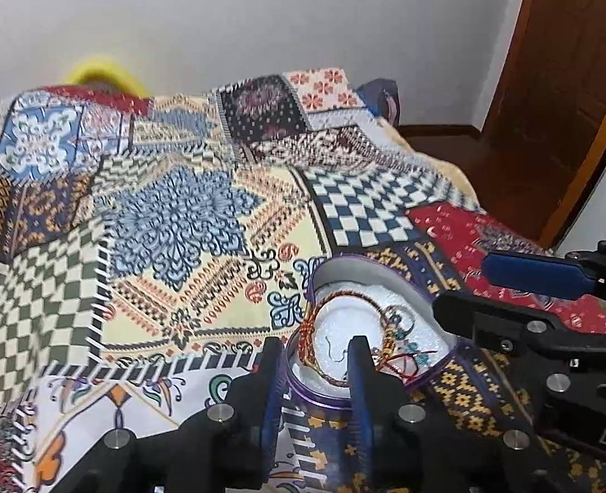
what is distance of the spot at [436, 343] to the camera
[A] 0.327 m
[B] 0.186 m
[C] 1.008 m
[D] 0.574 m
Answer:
B
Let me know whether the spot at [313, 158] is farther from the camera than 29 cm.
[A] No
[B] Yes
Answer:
B
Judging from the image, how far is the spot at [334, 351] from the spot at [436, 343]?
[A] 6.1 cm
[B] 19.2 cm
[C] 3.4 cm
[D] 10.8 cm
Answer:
A
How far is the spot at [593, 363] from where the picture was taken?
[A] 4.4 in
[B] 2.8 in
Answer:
B
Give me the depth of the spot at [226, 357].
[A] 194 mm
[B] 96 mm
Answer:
A
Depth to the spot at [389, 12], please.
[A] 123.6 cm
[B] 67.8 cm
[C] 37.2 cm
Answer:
A
